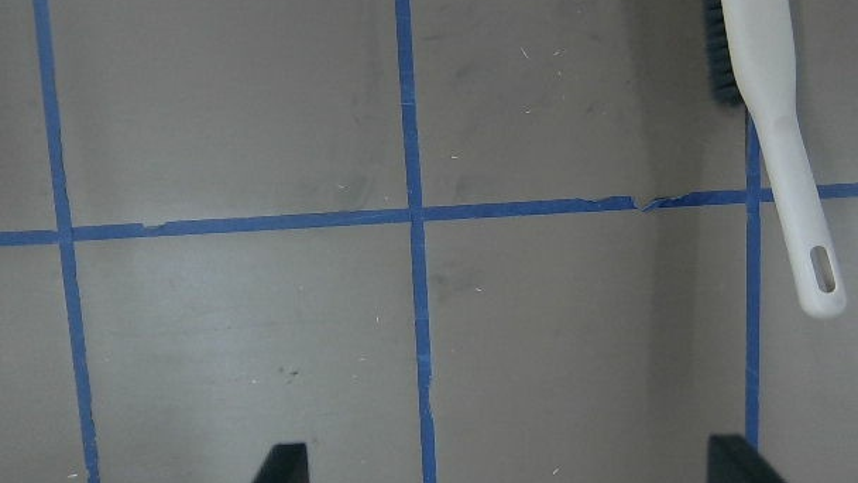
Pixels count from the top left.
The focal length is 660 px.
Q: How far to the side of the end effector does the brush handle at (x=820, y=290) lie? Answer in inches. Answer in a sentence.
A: The side offset from the fingertips to the brush handle at (x=820, y=290) works out to 7.8 in right.
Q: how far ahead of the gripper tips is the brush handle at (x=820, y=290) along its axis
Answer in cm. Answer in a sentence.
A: Projected onto the approach axis, the distance from the fingertips to the brush handle at (x=820, y=290) comes to 22.3 cm.
